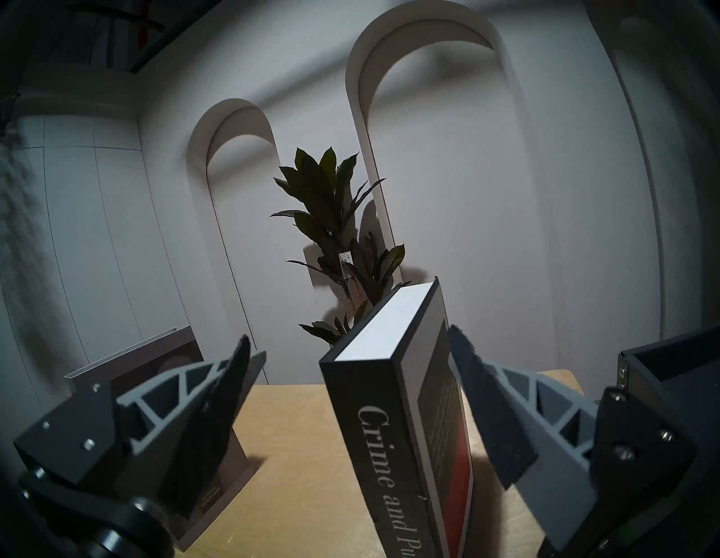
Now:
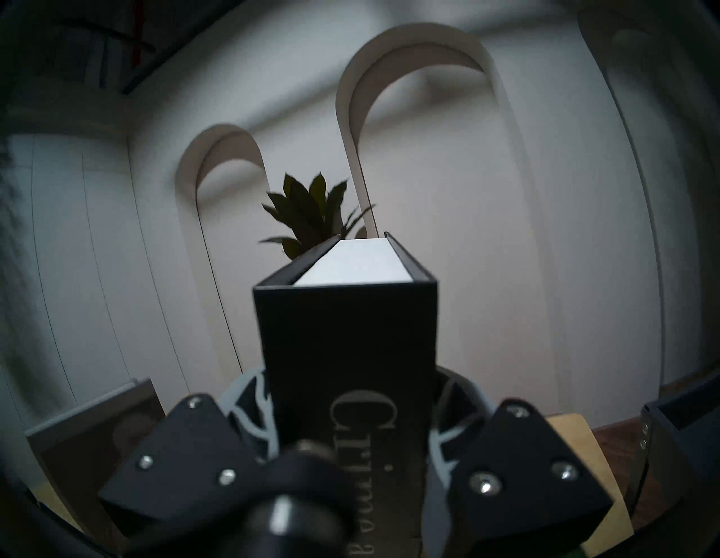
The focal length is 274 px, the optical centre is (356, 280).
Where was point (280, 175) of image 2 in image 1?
[292, 150]
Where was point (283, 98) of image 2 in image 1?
[293, 73]
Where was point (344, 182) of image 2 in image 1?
[354, 157]
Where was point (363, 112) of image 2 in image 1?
[372, 86]
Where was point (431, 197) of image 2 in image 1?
[439, 172]
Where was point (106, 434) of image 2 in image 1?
[151, 373]
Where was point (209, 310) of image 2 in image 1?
[222, 283]
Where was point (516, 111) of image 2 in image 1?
[524, 89]
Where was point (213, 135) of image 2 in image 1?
[223, 111]
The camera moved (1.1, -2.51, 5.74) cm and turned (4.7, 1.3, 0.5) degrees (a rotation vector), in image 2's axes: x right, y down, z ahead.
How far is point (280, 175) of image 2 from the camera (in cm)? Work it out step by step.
Same point in image 1: (292, 150)
Lens distortion: small
With the camera's turn undone = (292, 150) rotated by (-4.7, -1.3, -0.5) degrees = (287, 177)
Shift in x = 287 − 280 = 7 px, too small to triangulate
Depth ≈ 149.0 cm
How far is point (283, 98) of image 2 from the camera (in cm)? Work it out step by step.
Same point in image 1: (293, 73)
Lens distortion: too large to triangulate
Depth ≈ 142.2 cm
